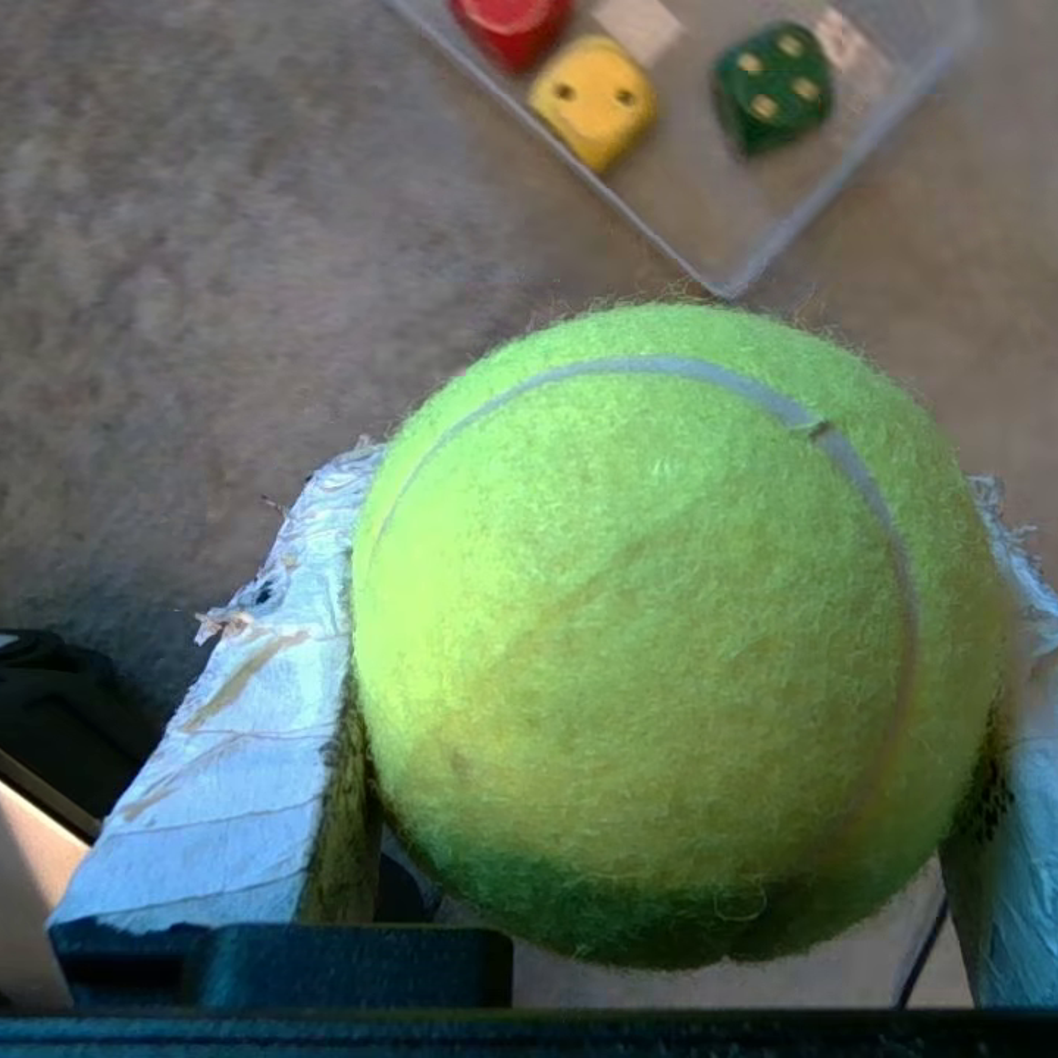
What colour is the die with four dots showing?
The die with four dots showing is dark green.
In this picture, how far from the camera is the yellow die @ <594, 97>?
The depth is 46.8 cm.
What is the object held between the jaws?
A tennis ball
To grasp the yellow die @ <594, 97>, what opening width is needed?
My estimate is 5.7 cm.
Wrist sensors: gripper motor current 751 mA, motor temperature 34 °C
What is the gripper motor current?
The gripper motor current is 751 mA.
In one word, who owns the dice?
Unknown
